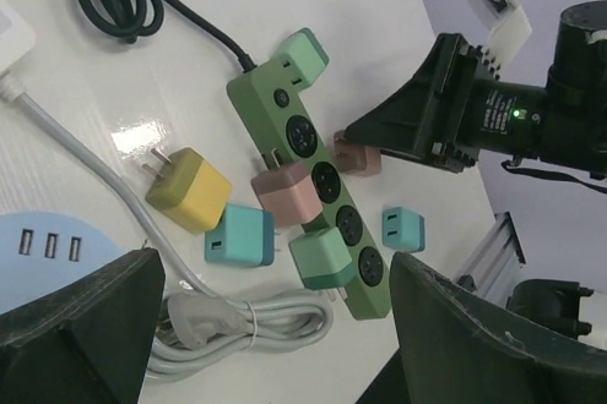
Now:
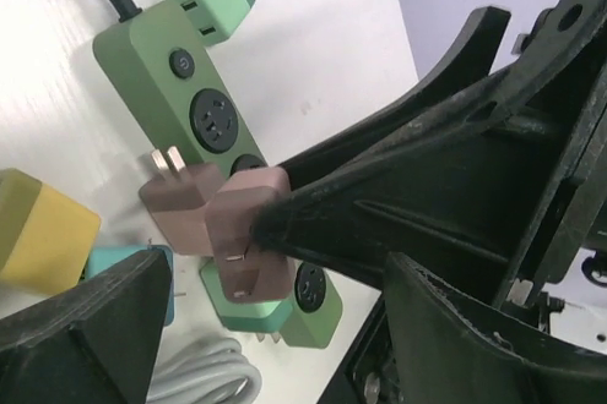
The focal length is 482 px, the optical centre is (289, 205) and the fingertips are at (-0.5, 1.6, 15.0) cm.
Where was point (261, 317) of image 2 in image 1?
[332, 273]
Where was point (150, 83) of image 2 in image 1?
[262, 109]
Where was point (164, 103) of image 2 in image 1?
[270, 121]
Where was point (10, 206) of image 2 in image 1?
[185, 169]
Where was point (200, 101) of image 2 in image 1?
[292, 122]
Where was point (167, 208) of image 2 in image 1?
[268, 190]
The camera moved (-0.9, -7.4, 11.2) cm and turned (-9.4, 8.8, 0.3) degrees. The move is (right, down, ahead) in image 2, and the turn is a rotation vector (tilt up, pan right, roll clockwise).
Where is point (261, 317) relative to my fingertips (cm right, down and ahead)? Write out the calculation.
In image 1: (332, 273)
Lens distortion: small
With the camera's turn undone = (332, 273) rotated by (9.4, -8.8, -0.3) degrees = (258, 193)
Disparity in y = 193 - 317 = -124 px
Pixels from centre = 193 - 205 = -12 px
Depth = (focal length * move down - pixels from centre * move ahead) / disparity = (482 * (-7.4) - (-12) * 11.2) / (-124) = (-3566.8 - (-134.4)) / (-124) = -3432.4 / (-124) = 27.7 cm
Right of the camera = (x - centre x) * depth / focal length = (261 - 289) * 27.7 / 482 = -1.6 cm
Down from the camera = (y - centre y) * depth / focal length = (317 - 205) * 27.7 / 482 = 6.4 cm
Offset = (right, down, depth) - fingertips = (-1.6, 6.4, 27.7) - (-0.5, 1.6, 15.0) = (-1.1, 4.8, 12.7) cm
Between the fingers? no
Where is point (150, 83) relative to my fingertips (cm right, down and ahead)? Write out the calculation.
In image 1: (262, 109)
Lens distortion: small
With the camera's turn undone = (262, 109) rotated by (9.4, -8.8, -0.3) degrees = (182, 20)
Disparity in y = 20 - 83 = -63 px
Pixels from centre = 20 - 205 = -185 px
Depth = (focal length * move down - pixels from centre * move ahead) / disparity = (482 * (-7.4) - (-185) * 11.2) / (-63) = (-3566.8 - (-2072)) / (-63) = -1494.8 / (-63) = 23.7 cm
Right of the camera = (x - centre x) * depth / focal length = (150 - 289) * 23.7 / 482 = -6.8 cm
Down from the camera = (y - centre y) * depth / focal length = (83 - 205) * 23.7 / 482 = -6.0 cm
Offset = (right, down, depth) - fingertips = (-6.8, -6.0, 23.7) - (-0.5, 1.6, 15.0) = (-6.3, -7.6, 8.7) cm
Between the fingers? no
